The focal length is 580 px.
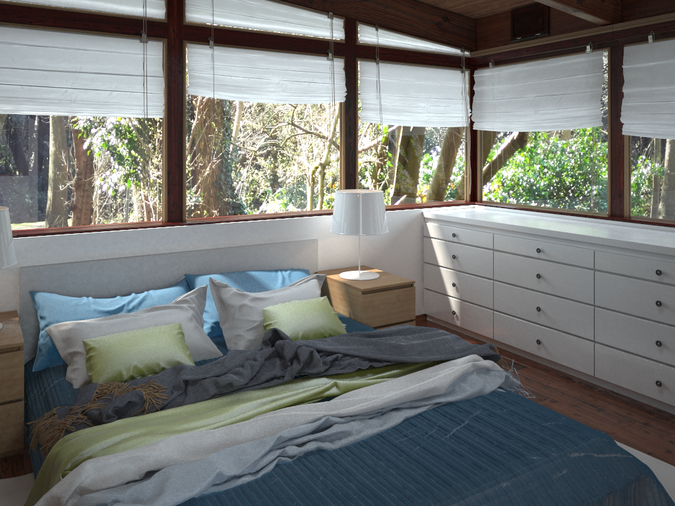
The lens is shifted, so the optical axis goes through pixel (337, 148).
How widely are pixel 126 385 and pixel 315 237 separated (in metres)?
1.88

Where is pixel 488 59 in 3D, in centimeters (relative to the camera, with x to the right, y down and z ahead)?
(130, -77, 495)

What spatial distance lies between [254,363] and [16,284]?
1.53m

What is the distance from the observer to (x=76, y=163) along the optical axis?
3.44m

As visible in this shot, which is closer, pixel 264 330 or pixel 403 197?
pixel 264 330

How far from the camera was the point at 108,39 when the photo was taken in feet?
11.5

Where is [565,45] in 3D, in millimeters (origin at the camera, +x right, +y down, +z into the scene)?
(1705, -769, 4294)

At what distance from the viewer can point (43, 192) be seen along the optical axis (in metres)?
3.35

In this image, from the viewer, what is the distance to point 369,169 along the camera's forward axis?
4572 mm

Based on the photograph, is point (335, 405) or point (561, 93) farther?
point (561, 93)

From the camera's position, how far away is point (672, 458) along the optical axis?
2.59 meters

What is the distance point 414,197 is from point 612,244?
1799 mm

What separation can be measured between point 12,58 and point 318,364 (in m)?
2.38

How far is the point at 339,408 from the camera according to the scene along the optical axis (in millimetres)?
2322

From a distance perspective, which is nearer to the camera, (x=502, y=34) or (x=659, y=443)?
(x=659, y=443)

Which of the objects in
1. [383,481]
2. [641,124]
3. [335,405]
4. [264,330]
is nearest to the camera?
[383,481]

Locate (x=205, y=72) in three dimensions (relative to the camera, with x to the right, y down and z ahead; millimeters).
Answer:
(-878, -504, 3821)

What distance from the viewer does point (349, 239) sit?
430cm

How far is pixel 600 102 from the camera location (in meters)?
4.00

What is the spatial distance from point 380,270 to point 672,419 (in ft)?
6.31

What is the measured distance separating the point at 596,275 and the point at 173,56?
293 cm

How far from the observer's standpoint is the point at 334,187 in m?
4.40

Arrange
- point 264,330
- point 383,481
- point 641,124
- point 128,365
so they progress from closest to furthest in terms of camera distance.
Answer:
point 383,481, point 128,365, point 264,330, point 641,124
